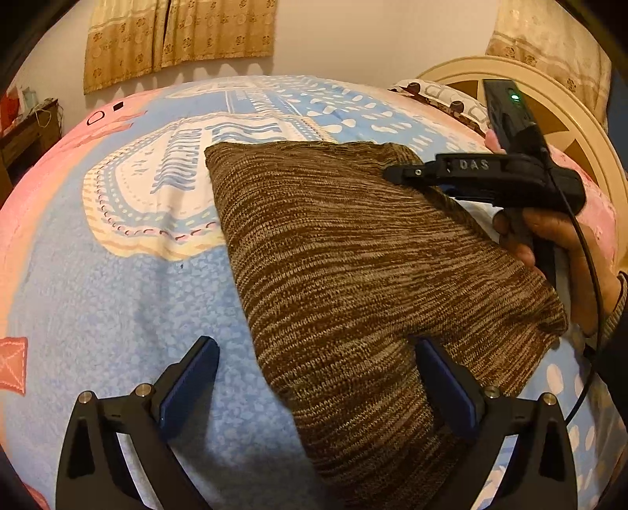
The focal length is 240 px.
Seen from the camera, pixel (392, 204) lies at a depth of 14.8 cm.
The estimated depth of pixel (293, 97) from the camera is 46.4 cm.
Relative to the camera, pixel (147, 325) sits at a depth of 10.6 cm.
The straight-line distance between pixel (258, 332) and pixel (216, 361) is 3.5 cm.
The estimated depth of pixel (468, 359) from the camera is 9.8 cm.
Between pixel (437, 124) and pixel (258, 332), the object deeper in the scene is pixel (437, 124).
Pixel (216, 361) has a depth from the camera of 10.4 cm.
